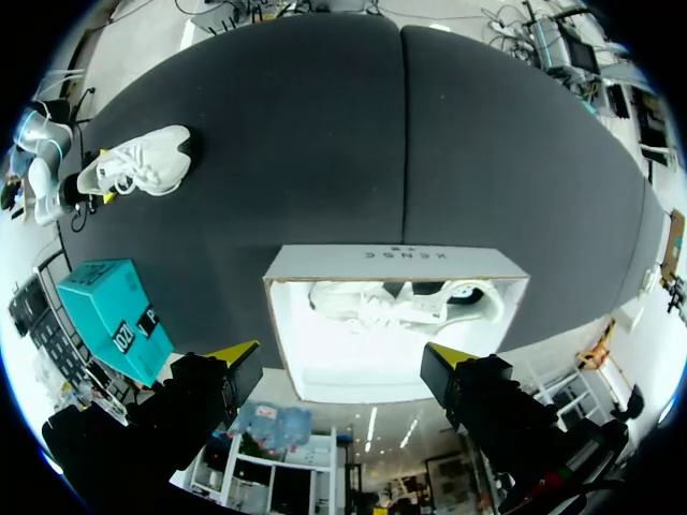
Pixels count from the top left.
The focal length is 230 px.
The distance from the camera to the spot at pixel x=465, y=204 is 314 mm.
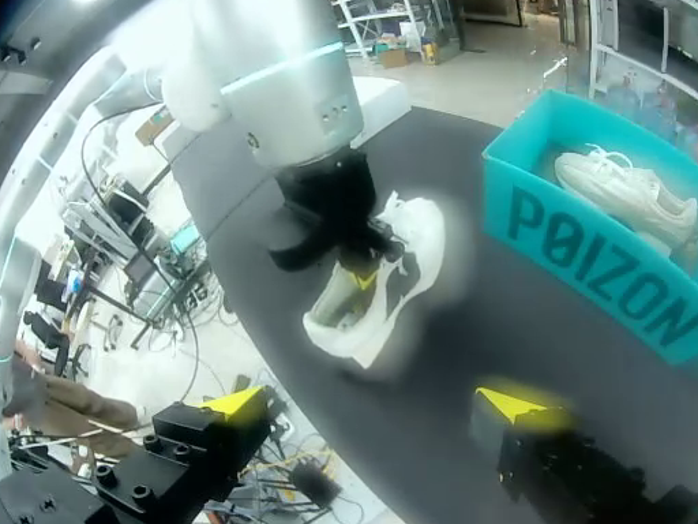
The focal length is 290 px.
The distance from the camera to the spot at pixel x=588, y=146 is 376 mm.
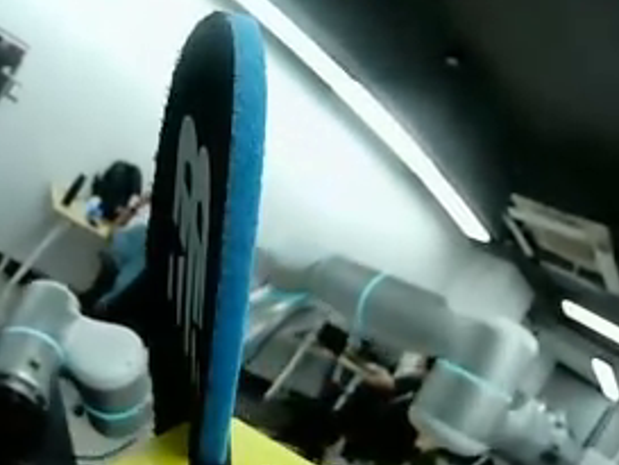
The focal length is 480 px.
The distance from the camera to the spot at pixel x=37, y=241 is 2821 mm.
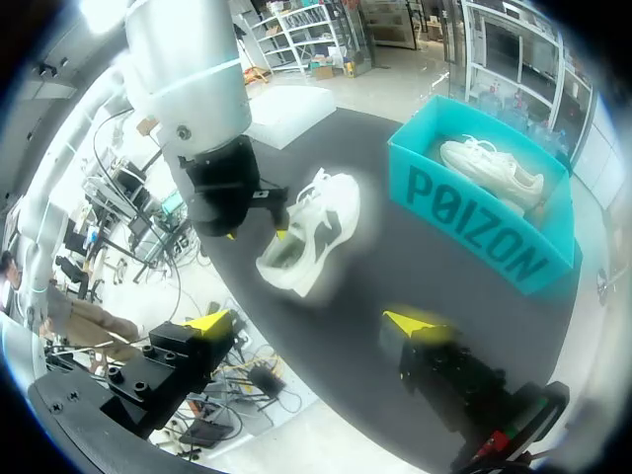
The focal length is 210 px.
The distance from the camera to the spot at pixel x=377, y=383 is 284 mm.
